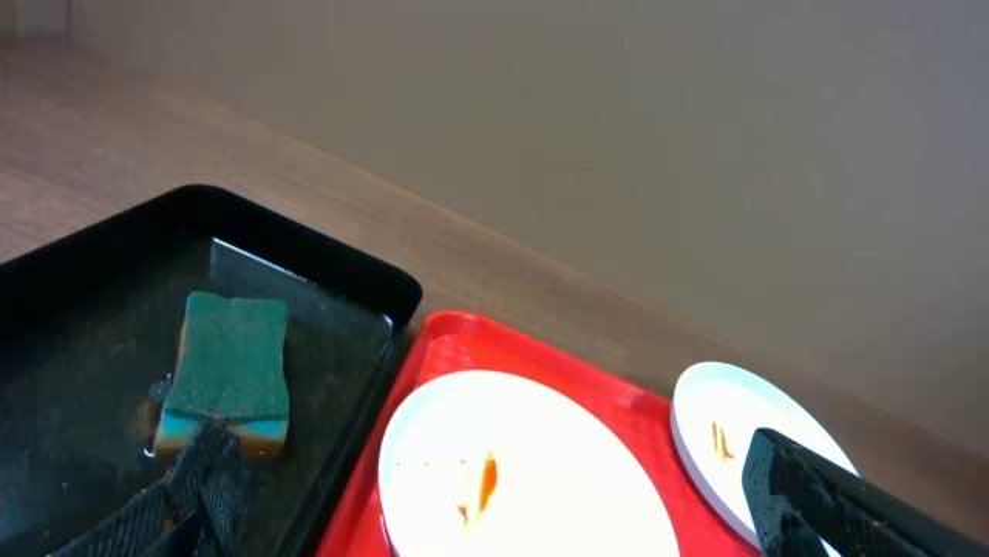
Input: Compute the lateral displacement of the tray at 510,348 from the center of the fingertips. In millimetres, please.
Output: right 13 millimetres
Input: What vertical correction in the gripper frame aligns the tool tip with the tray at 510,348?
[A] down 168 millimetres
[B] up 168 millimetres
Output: [A]
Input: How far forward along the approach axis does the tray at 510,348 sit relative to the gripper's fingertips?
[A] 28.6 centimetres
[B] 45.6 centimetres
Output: [A]
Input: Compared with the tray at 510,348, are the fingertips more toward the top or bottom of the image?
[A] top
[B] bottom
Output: [B]
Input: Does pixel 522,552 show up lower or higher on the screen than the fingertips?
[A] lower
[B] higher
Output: [A]
